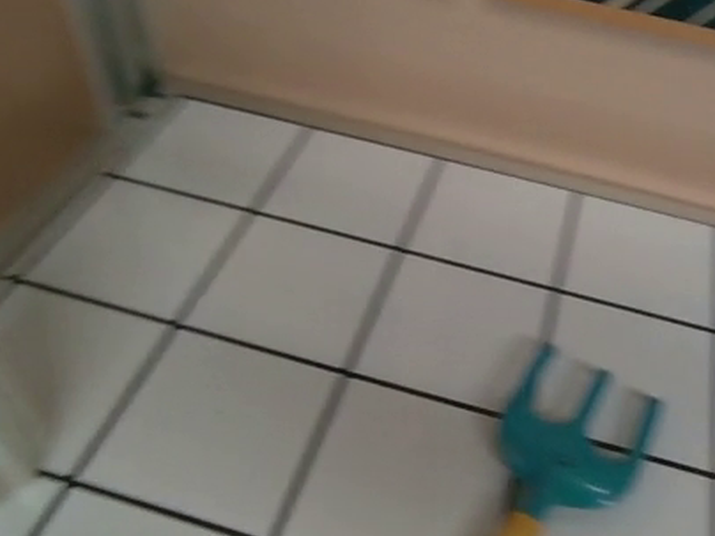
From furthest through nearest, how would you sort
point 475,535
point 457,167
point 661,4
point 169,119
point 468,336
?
point 169,119 > point 457,167 > point 661,4 > point 468,336 > point 475,535

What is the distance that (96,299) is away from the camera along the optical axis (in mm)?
411

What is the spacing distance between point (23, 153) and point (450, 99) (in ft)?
0.959

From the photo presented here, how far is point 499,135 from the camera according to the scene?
1.694ft

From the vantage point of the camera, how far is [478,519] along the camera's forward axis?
31.6cm

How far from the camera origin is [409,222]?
1.507 feet

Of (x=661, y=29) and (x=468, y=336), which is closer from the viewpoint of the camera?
(x=468, y=336)

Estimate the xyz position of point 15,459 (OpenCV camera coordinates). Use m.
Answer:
(-0.149, 0.084, 0.317)

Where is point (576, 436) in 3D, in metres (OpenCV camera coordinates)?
(0.105, 0.081, 0.322)

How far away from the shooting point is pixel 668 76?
1.462ft

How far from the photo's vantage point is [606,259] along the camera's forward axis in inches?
17.22

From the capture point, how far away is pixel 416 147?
51.5 cm

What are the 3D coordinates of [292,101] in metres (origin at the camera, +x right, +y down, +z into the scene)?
(-0.048, -0.126, 0.555)

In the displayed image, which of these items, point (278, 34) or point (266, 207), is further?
point (278, 34)

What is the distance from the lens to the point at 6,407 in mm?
302

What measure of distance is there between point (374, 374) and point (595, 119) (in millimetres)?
249

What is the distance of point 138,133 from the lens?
52.1 cm

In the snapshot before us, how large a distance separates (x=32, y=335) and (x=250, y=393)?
12.5 centimetres

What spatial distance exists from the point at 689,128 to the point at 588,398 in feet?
0.752

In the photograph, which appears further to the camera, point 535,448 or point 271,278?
point 271,278

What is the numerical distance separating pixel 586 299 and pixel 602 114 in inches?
5.67

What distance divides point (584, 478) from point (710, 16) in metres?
0.293

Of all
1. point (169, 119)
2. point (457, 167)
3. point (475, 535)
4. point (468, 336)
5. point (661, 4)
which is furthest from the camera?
point (169, 119)
